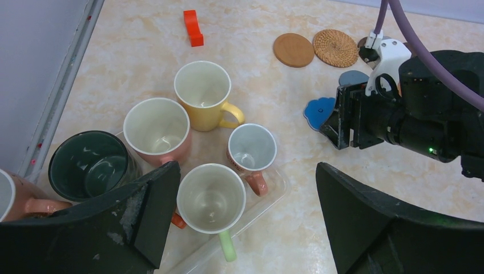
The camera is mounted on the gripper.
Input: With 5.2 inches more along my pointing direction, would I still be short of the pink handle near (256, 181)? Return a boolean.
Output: False
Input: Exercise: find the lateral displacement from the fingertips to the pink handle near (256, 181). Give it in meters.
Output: 0.014 meters to the right.
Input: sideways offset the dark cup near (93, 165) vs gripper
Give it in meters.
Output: 0.227 meters to the left.
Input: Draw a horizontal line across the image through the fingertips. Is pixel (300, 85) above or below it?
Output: Above.
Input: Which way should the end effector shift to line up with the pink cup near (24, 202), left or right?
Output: Left.
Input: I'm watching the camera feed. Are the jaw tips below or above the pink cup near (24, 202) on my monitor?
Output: Above.
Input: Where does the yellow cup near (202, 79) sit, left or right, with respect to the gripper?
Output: Left.
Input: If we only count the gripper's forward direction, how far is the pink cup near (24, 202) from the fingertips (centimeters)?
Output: 3.9 centimeters.
